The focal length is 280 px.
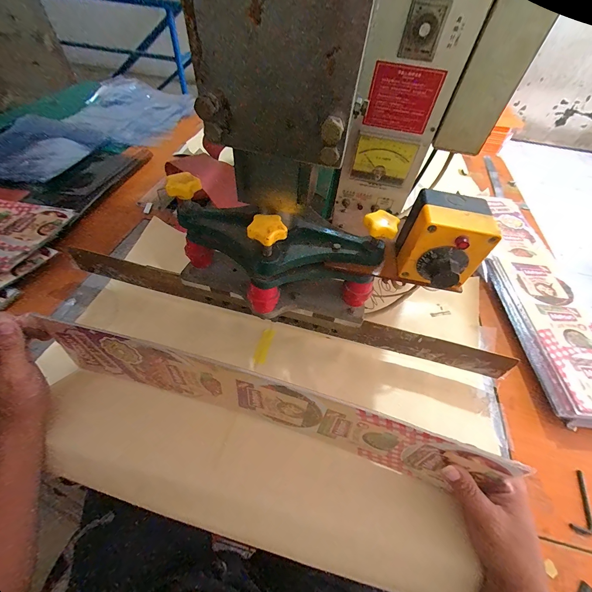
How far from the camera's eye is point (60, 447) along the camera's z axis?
371 mm

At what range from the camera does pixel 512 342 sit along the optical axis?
0.502 metres

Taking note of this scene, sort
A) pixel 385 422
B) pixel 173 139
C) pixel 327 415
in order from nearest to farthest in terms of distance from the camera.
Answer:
pixel 385 422
pixel 327 415
pixel 173 139

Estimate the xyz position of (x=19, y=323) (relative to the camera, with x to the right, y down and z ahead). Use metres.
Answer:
(-0.327, 0.032, 0.326)

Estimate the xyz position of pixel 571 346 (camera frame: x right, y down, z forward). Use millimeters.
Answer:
(459, 84, 459)

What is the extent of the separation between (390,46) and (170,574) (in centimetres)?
79.7

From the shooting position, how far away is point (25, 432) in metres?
0.346

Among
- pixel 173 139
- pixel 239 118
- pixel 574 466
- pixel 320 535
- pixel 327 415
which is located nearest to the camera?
pixel 239 118

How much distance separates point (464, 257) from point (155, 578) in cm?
58.9

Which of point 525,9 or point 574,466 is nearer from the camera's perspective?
point 525,9

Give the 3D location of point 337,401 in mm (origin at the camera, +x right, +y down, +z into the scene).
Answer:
(44, 112, 293)

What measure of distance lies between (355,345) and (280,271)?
22.4 centimetres

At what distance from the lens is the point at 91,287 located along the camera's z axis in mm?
524

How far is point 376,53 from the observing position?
14.66 inches

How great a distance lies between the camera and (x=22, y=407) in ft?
1.085

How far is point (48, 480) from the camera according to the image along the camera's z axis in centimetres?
36.9

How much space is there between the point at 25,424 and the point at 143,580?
0.275 m

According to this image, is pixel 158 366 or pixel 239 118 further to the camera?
pixel 158 366

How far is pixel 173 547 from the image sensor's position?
415 mm

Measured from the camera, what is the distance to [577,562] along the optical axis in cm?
32.4

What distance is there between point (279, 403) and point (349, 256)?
196 millimetres

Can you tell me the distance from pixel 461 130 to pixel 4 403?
712 mm

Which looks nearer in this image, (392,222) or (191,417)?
(392,222)
